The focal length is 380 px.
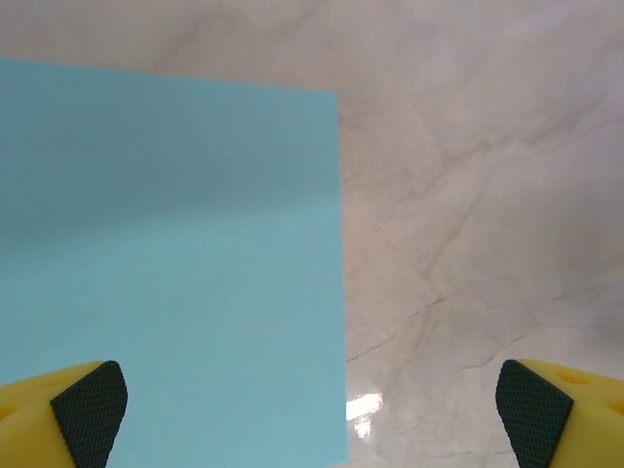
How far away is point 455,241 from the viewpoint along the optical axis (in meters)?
0.22

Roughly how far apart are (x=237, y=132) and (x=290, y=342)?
103 millimetres

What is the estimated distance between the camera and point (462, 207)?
22.4 cm

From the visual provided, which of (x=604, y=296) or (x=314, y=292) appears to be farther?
(x=604, y=296)

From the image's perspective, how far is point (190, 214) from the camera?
169 millimetres

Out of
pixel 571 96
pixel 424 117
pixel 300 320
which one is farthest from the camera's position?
pixel 571 96

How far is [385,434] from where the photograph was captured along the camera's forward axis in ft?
0.67

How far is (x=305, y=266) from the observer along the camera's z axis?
18.8cm

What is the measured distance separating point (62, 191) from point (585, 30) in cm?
33.4

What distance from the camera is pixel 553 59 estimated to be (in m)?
0.25

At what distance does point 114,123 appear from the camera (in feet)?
0.52

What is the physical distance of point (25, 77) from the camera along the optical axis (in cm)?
14.6

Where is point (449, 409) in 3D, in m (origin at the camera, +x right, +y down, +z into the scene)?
(0.083, 0.101, 0.221)

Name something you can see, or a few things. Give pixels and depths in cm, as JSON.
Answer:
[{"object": "sheet", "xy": [166, 263], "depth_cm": 16.5}]

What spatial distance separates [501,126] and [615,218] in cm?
12.5

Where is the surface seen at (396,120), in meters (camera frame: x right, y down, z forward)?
(0.049, -0.062, 0.207)

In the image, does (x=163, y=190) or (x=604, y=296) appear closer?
(x=163, y=190)

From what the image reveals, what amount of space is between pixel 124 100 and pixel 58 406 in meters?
0.13
